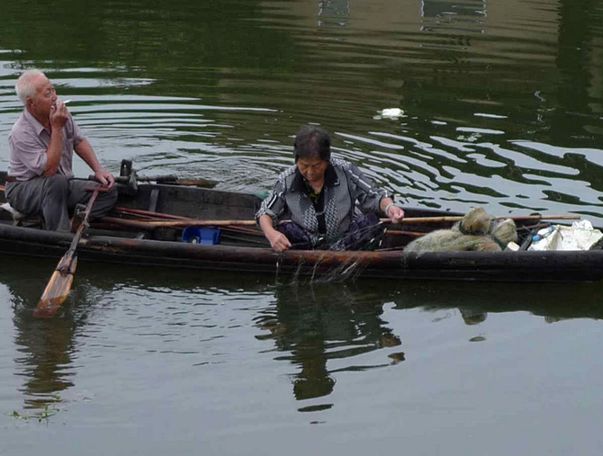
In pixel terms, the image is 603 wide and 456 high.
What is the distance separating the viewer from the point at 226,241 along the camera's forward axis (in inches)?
730

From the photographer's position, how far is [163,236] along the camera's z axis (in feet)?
60.9

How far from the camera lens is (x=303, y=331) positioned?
53.3 ft

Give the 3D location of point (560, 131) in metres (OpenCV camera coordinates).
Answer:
(2.64, -0.98, 23.62)

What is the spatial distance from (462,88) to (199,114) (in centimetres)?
341

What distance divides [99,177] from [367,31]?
1376cm

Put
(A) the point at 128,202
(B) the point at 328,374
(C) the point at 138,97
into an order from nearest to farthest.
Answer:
(B) the point at 328,374
(A) the point at 128,202
(C) the point at 138,97

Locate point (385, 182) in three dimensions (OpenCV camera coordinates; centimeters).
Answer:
(76, -42, 2092)

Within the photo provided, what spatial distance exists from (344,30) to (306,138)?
1576 cm

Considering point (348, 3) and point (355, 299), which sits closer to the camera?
point (355, 299)

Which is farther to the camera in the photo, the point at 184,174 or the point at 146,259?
the point at 184,174

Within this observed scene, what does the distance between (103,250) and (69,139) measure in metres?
1.20

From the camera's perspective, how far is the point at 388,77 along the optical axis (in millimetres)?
27149

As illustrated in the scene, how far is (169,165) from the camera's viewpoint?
2188 centimetres

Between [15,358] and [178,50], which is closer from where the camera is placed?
[15,358]

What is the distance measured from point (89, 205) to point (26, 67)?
10213 millimetres

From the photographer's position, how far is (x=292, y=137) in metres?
23.1

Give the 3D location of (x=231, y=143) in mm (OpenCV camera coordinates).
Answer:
(-694, -842, 22994)

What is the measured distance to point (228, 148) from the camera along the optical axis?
2268 cm

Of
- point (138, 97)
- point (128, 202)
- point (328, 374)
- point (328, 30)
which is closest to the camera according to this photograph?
point (328, 374)

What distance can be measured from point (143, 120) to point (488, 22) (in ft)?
31.9

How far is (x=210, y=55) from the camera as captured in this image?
94.3ft

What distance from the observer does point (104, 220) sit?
1857cm
